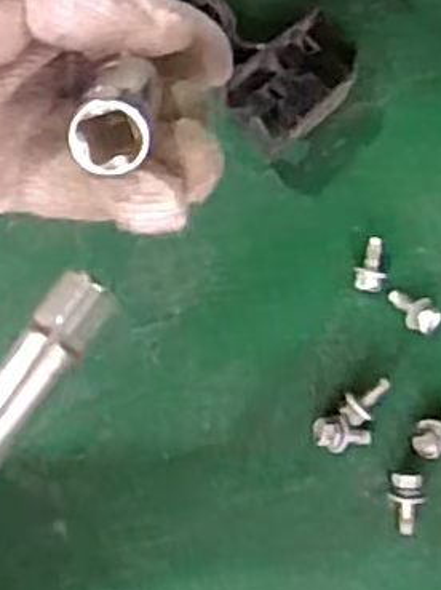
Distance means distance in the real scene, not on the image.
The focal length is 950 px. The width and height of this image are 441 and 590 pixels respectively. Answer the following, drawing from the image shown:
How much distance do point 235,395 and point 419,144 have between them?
0.177 meters

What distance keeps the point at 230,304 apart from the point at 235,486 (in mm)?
91

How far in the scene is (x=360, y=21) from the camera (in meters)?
0.561

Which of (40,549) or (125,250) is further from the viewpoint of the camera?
(125,250)

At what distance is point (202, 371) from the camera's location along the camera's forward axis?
0.486 meters

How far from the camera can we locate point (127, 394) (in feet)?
1.578

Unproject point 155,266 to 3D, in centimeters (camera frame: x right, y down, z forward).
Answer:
(-3.4, -1.6, 50.4)

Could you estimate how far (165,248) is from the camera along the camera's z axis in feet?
1.667

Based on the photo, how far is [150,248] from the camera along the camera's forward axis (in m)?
0.508

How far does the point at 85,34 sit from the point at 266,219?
26.3cm

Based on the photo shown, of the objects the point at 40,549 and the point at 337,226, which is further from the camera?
the point at 337,226

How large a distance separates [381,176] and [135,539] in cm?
22.9

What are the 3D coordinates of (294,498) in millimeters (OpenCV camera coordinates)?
(35, 95, 467)

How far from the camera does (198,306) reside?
0.498 m

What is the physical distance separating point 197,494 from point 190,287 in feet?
0.341

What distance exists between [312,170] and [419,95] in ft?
0.269

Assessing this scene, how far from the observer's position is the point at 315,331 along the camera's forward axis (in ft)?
1.617

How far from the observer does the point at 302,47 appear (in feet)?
1.766

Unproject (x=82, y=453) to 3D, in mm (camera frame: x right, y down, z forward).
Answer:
(-66, 75, 471)

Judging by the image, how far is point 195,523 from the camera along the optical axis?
0.463 metres
